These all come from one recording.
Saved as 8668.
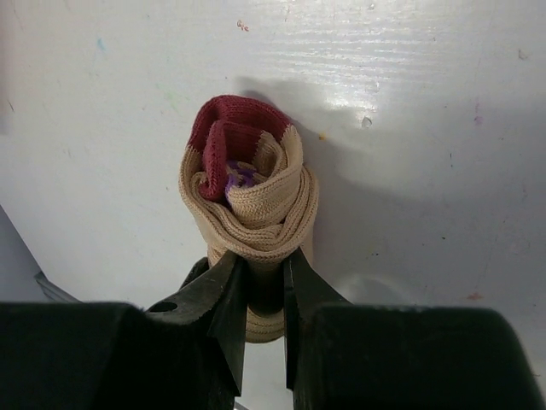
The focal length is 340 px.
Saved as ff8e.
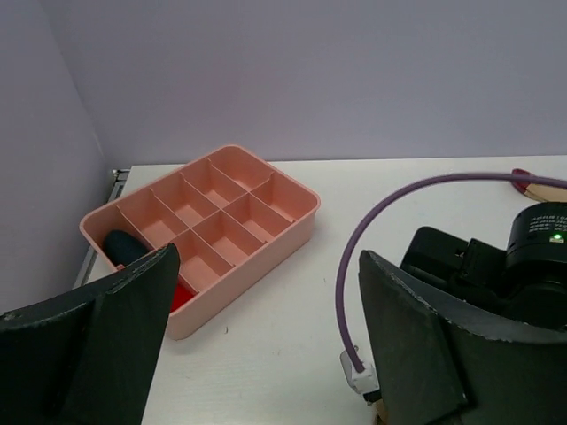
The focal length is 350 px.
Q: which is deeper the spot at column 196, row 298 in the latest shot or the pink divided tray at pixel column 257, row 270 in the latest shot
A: It would be the pink divided tray at pixel column 257, row 270 in the latest shot.
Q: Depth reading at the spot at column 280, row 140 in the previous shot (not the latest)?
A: About 141 millimeters from the camera.
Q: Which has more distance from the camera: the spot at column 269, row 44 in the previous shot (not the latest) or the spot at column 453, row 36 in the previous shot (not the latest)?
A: The spot at column 269, row 44 in the previous shot (not the latest) is further away.
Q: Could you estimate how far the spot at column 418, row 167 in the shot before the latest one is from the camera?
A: About 128 millimeters.
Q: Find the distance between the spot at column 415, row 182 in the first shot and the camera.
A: The depth is 131 millimeters.
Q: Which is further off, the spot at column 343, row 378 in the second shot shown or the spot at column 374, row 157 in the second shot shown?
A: The spot at column 374, row 157 in the second shot shown, I'd say.
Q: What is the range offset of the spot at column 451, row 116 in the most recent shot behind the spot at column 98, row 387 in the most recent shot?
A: 617 millimeters farther.
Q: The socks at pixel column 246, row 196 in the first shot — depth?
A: The depth is 118 millimeters.
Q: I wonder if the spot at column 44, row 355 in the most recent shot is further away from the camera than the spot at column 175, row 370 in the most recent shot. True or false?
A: False
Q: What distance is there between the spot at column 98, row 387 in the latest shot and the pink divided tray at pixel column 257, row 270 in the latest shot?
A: Best guess: 430 millimeters.
